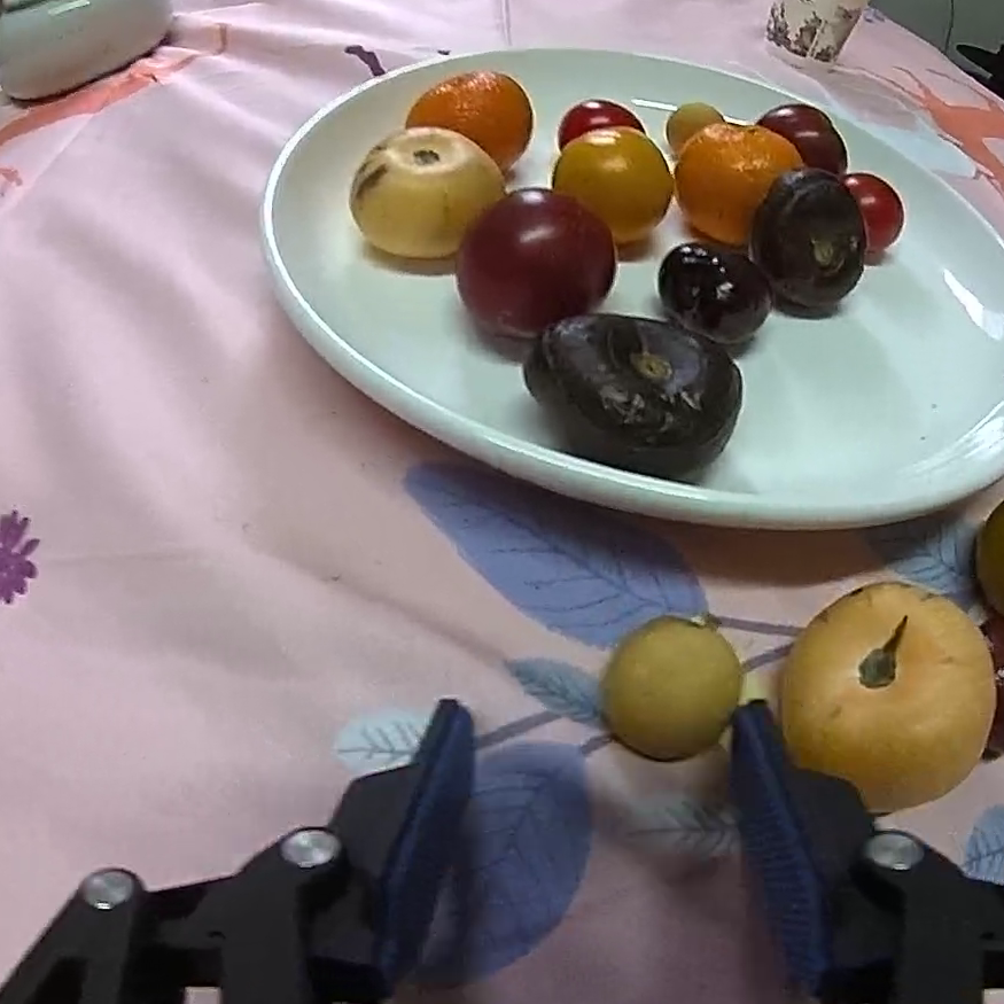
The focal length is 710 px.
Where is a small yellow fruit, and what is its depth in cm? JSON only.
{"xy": [672, 686], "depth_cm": 12.0}
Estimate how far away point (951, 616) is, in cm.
12.6
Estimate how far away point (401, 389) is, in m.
0.130
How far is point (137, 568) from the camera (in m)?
0.135
